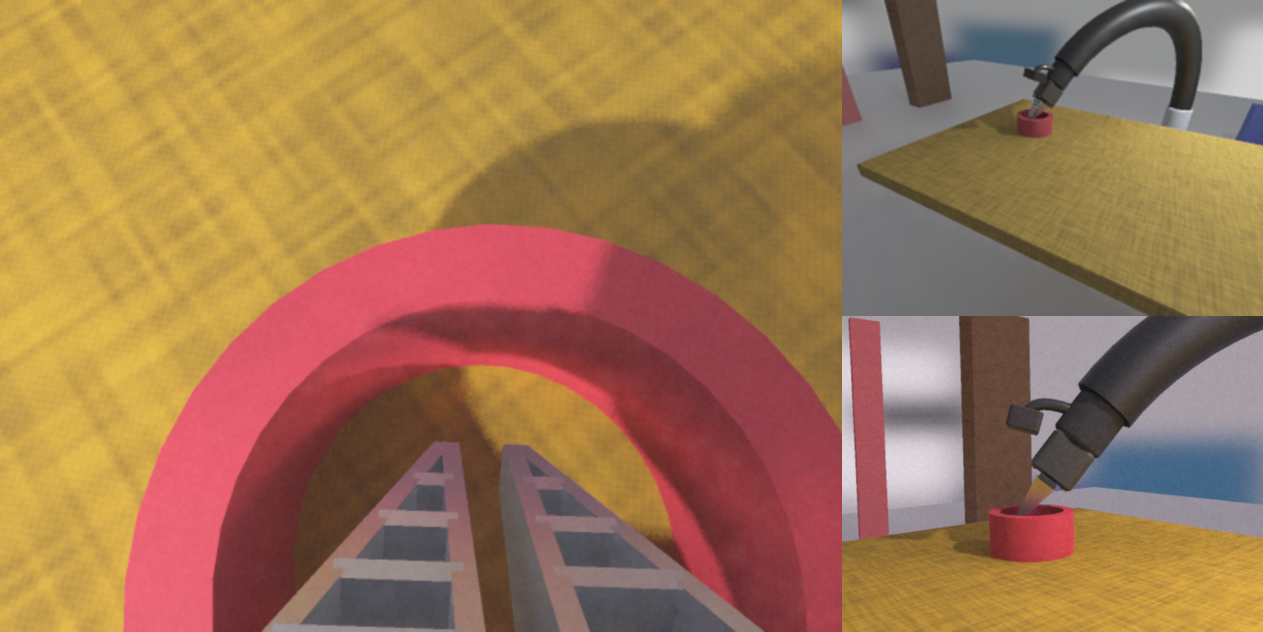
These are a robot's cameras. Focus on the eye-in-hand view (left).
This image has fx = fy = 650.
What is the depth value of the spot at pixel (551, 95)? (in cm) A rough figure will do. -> It's roughly 16 cm from the lens.
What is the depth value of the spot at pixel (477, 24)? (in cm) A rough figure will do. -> It's roughly 16 cm from the lens.
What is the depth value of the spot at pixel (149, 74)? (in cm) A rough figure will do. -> It's roughly 16 cm from the lens.
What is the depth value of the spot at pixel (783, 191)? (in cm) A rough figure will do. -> It's roughly 15 cm from the lens.
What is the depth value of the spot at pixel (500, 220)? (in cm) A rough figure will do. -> It's roughly 15 cm from the lens.
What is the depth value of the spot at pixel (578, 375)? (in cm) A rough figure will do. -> It's roughly 13 cm from the lens.
